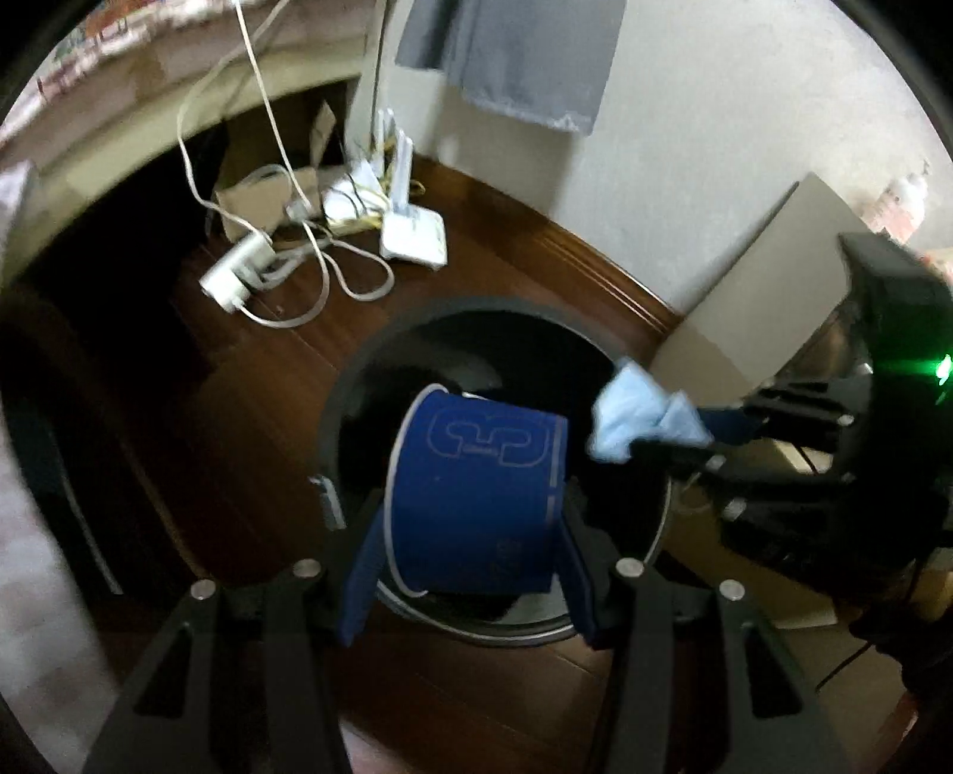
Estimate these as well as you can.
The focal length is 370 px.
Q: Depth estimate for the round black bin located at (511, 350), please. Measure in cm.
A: 31.7
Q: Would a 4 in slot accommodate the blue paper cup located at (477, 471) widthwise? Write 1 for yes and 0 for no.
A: 1
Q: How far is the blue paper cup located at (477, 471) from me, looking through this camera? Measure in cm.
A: 10.5
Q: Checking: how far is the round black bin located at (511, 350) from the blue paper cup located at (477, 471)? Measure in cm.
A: 22.5
